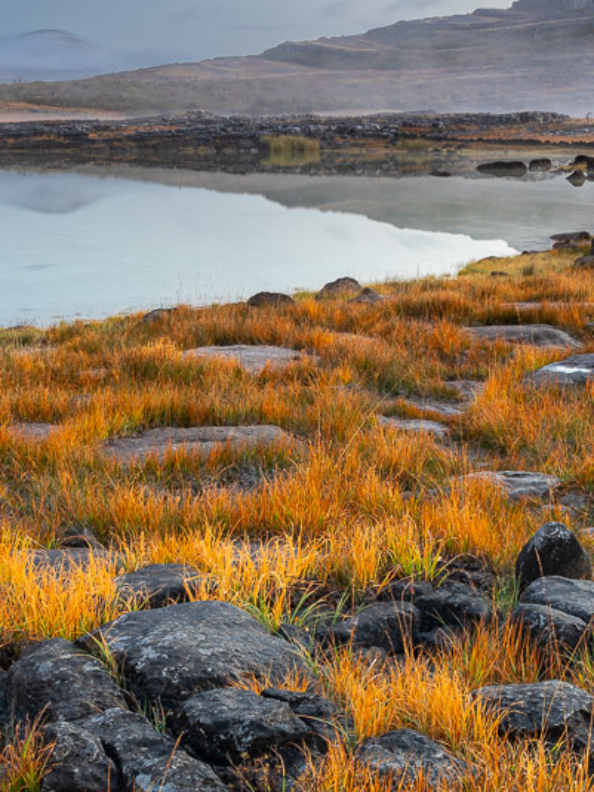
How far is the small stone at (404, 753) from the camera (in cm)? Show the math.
Endpoints: (355, 754), (467, 766)
True span ≈ 32.8 cm
Span in pixels = √((467 - 355)² + (766 - 754)²) = 113 px
Focal length ≈ 970 px
Depth = focal length · true span / span in pixels = 970 · 32.8 / 113 = 281.6 cm
